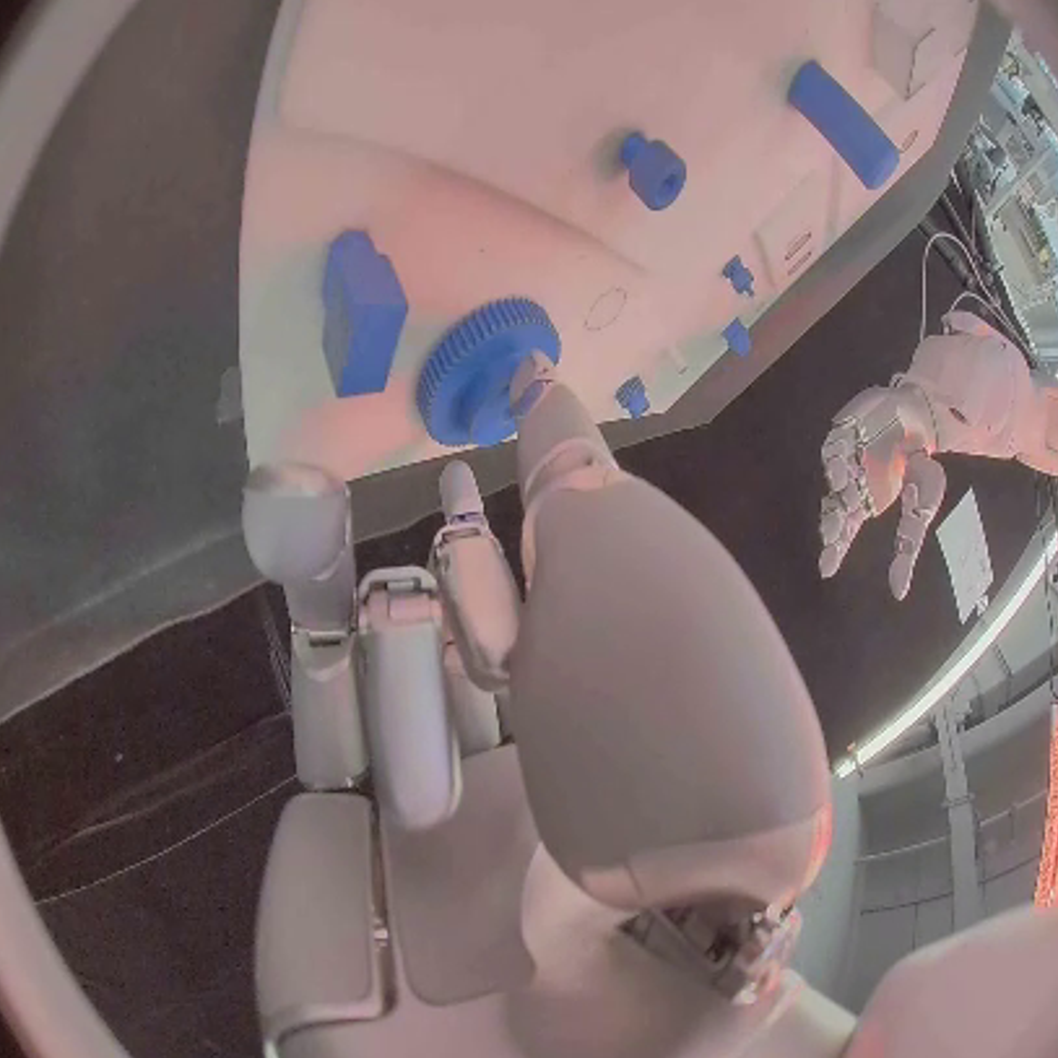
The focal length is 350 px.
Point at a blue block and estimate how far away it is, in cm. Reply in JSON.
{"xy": [362, 305], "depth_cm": 5.5}
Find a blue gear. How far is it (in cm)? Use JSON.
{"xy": [487, 370], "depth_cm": 11.7}
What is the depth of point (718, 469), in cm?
95.0
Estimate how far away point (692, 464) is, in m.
0.968
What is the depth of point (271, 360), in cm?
7.3
